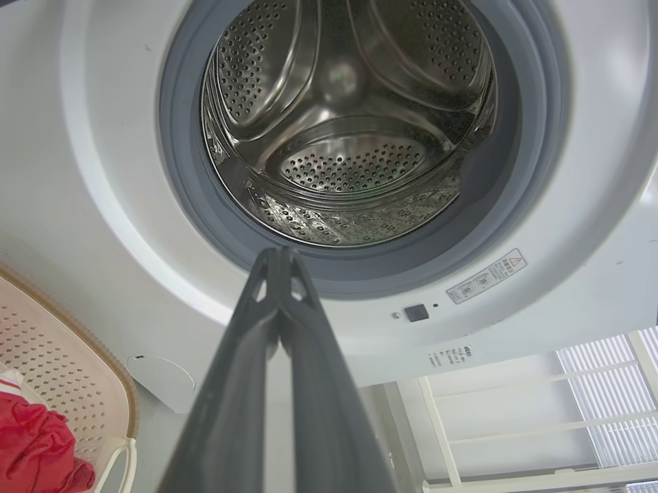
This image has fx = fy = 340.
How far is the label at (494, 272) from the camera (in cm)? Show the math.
Actual span: about 8.2 cm
Endpoints: (452, 299), (521, 256)
Apparent span = sqrt((521 - 452)^2 + (299 - 256)^2) = 81 px
Depth = focal length * actual span / apparent span = 340 * 8.2 / 81 = 34.4 cm
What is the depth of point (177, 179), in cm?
34.3
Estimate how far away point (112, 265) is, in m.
0.403
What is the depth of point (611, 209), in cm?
28.2
